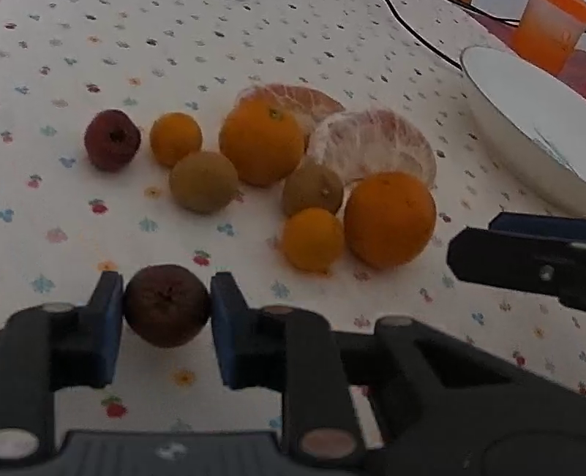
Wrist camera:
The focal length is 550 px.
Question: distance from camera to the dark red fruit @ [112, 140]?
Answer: 214 mm

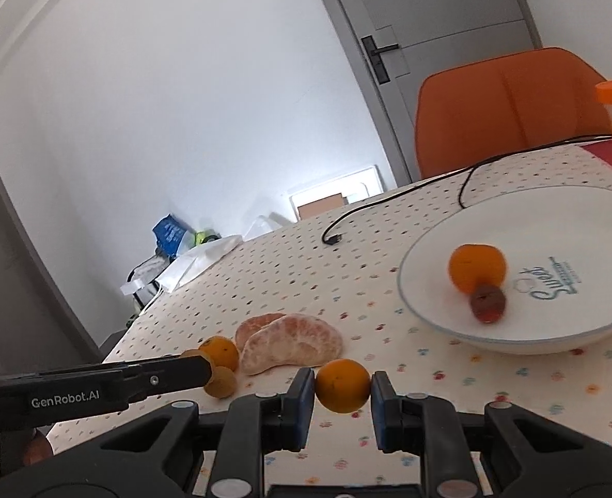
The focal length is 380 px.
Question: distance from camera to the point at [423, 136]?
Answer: 717 mm

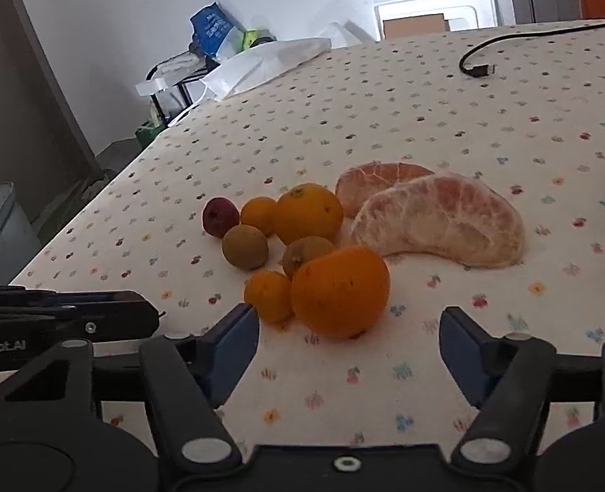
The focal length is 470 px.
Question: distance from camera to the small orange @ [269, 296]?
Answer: 225 mm

